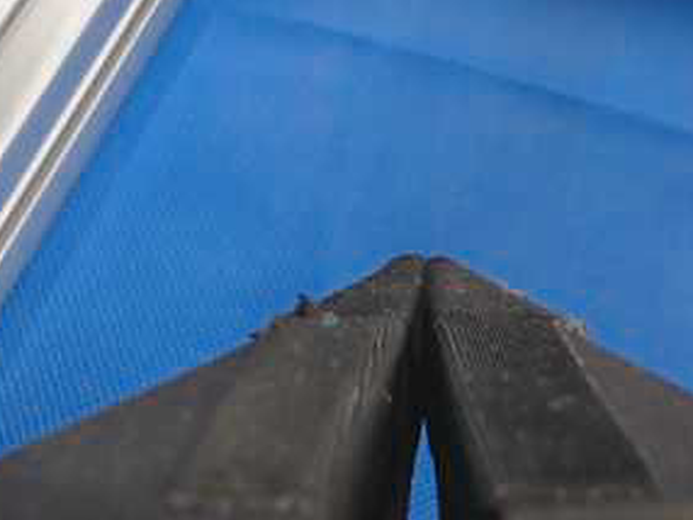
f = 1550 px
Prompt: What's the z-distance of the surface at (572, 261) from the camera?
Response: 26.4 cm.

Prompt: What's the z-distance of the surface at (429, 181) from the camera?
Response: 27.4 cm.

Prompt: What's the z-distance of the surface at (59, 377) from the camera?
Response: 24.8 cm.

